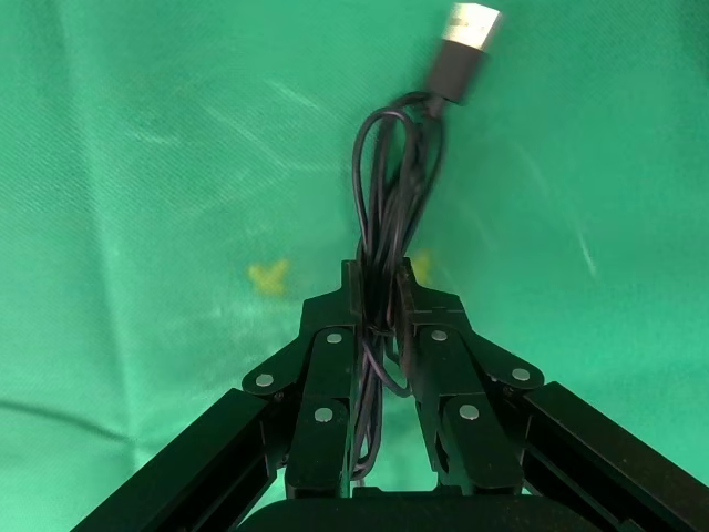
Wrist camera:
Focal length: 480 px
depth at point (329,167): 19 cm
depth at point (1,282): 18 cm
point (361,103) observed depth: 19 cm
